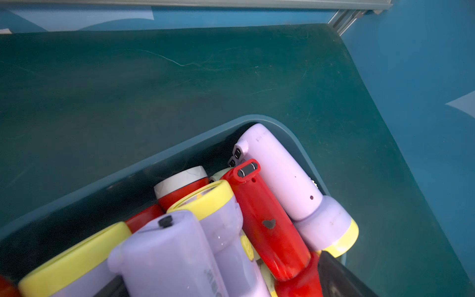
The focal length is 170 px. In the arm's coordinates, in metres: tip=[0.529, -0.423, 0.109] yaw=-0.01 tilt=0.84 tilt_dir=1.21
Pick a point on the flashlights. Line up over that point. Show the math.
Flashlights: at (267, 231)
Spot straight below the gripper: (204, 232)
Error right in the picture ≈ 0.031 m
Error up in the picture ≈ 0.006 m
Picture right, in the arm's axes = (cos(yaw), sin(yaw)) = (cos(-0.01), sin(-0.01)) = (1.000, -0.010)
Picture up, in the arm's axes = (-sin(yaw), cos(yaw)) = (0.010, 1.000)
Move = error right × picture right + error up × picture up = 0.031 × (1.000, -0.010) + 0.006 × (0.010, 1.000) = (0.031, 0.006) m
Goal = tip + move = (0.529, -0.423) + (0.031, 0.006) = (0.560, -0.417) m
Distance to move = √(0.031² + 0.006²) = 0.032 m
Already lined up (within 0.02 m)? 0.032 ≥ 0.02, so no
